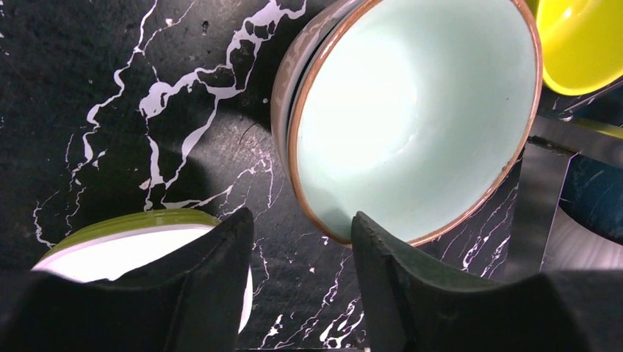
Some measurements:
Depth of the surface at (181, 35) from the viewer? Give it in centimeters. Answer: 15.2 cm
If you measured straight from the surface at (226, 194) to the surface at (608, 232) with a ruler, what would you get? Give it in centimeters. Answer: 26.9 cm
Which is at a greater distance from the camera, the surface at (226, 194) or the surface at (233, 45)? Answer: the surface at (226, 194)
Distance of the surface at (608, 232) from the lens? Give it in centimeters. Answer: 22.4 cm
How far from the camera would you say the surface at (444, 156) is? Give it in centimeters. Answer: 17.3 cm
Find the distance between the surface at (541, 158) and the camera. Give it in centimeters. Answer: 21.5 cm
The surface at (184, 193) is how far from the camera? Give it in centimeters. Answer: 19.1 cm
